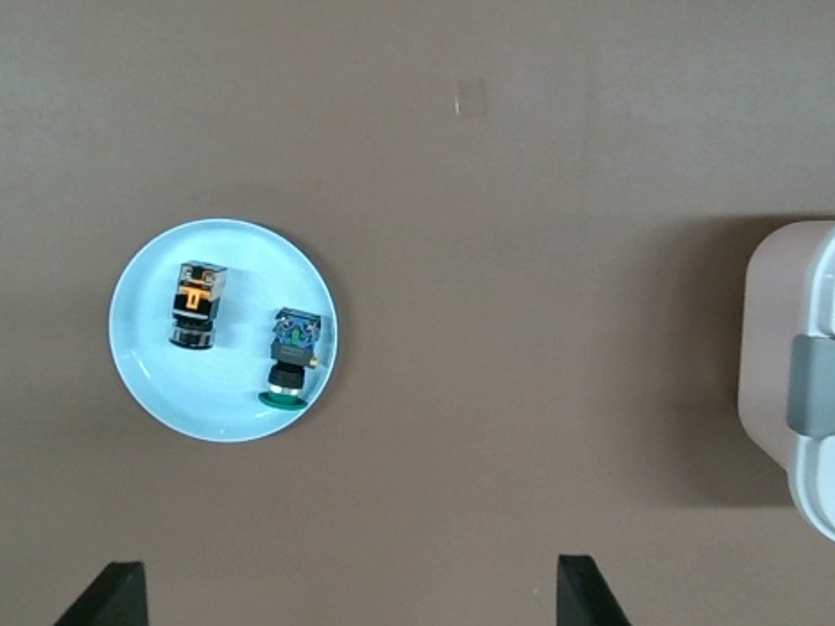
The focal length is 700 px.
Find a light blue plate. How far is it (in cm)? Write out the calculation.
Position in the image: (201, 391)
Edges: (110, 330), (335, 330)
Size in pixels = 335 - 110 = 225 px
Actual size: about 18.3 cm
Distance = focal length * actual size / size in pixels = 700 * 18.3 / 225 = 56.9 cm
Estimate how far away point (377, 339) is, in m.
0.581
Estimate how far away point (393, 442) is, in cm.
59.5
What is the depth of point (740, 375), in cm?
58.0
